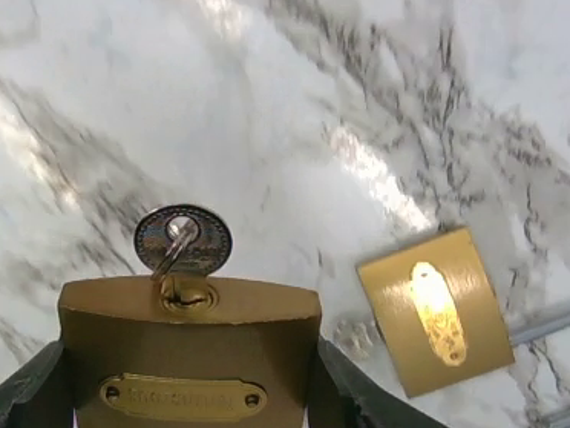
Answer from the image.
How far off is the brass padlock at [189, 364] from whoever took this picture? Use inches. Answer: 5.0 inches
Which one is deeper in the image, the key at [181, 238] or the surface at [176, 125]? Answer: the surface at [176, 125]
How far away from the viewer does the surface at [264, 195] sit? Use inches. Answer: 11.0 inches
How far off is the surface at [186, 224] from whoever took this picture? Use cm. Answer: 12.5 centimetres
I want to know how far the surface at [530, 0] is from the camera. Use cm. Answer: 27.1 centimetres
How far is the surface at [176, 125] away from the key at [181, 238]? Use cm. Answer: 15.9 centimetres
